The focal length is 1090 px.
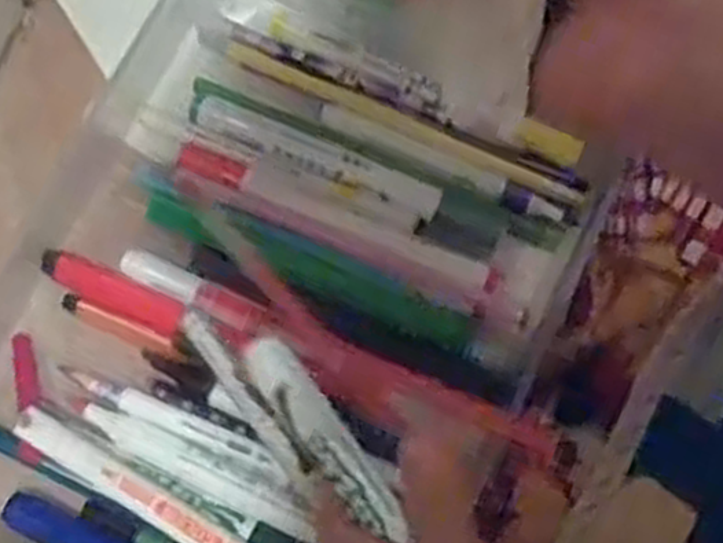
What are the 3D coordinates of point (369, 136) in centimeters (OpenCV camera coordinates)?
(0.3, -6.0, 48.8)

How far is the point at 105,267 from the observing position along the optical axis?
469 millimetres

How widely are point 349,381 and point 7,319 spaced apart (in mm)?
157

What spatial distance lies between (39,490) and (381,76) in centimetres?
23.2

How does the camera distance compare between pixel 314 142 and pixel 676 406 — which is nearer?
pixel 676 406

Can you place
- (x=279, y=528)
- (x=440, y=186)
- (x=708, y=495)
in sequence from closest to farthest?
1. (x=708, y=495)
2. (x=279, y=528)
3. (x=440, y=186)

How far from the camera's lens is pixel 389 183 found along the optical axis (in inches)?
18.86

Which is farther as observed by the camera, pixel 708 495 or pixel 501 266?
pixel 501 266

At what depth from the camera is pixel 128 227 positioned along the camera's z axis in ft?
1.557

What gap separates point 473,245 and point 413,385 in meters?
0.077

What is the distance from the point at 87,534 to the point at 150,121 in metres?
0.187

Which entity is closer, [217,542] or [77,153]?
[217,542]

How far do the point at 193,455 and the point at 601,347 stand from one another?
6.58 inches

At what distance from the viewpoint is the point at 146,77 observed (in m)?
0.501

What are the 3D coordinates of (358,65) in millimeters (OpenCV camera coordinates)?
(-2, -93, 494)

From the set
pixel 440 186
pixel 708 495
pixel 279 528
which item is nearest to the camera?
pixel 708 495

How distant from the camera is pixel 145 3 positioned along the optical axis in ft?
1.695

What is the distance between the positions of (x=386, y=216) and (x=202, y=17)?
12.9 centimetres

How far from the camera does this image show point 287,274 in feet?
1.515

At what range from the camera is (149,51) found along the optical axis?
0.504 metres

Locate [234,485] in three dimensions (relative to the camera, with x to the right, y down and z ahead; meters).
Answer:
(-0.051, 0.086, 0.433)

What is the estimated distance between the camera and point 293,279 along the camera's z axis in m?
0.461

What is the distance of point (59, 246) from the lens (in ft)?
1.558
